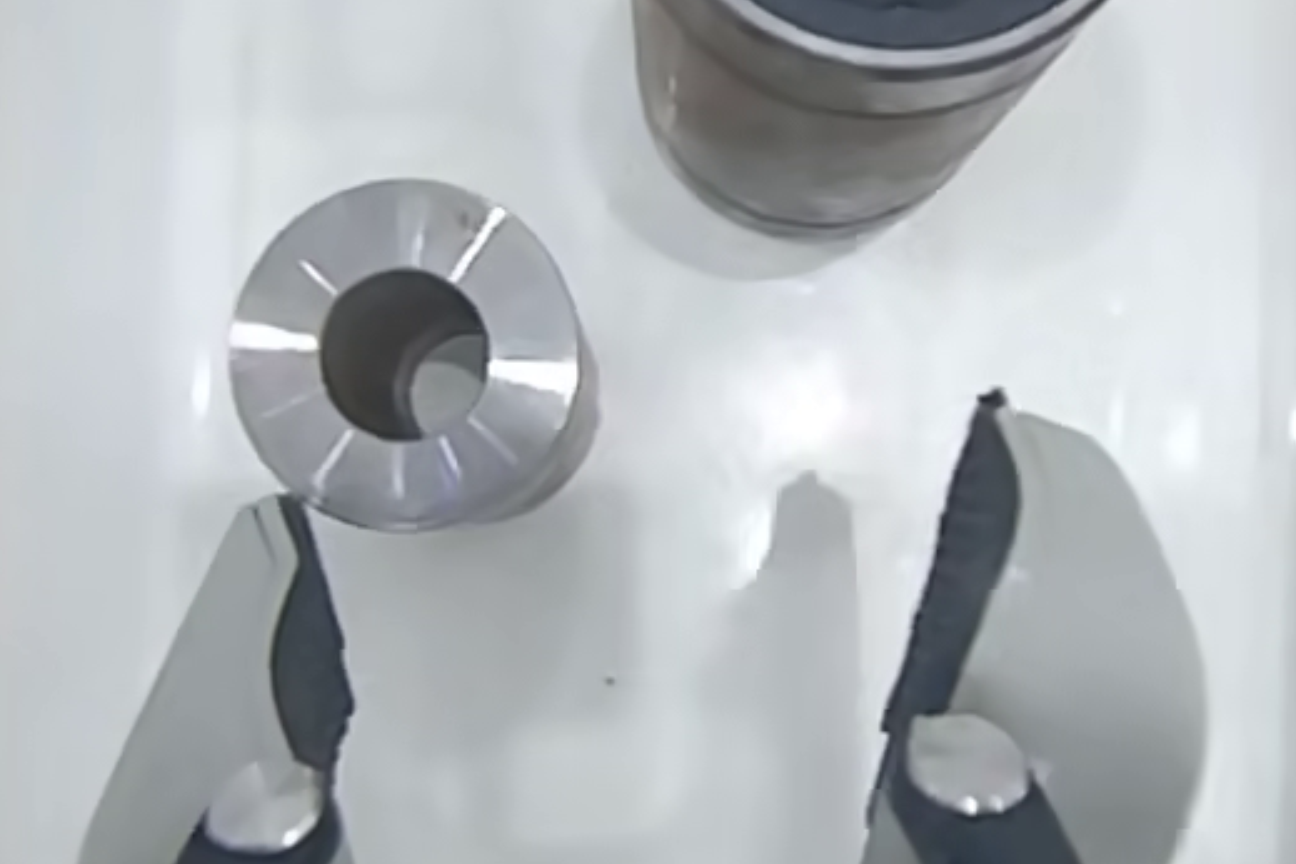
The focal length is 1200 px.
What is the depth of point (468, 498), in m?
0.129
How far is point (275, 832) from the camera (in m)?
0.087
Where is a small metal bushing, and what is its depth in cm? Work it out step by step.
Pixel: (413, 380)
Edges: (231, 381), (576, 329)
Span in pixels = sqrt((576 - 231)^2 + (381 - 329)^2) = 349 px
Real span ≈ 3.7 cm
Depth = focal length * real span / span in pixels = 1200 * 3.7 / 349 = 12.7 cm
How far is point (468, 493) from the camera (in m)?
0.129
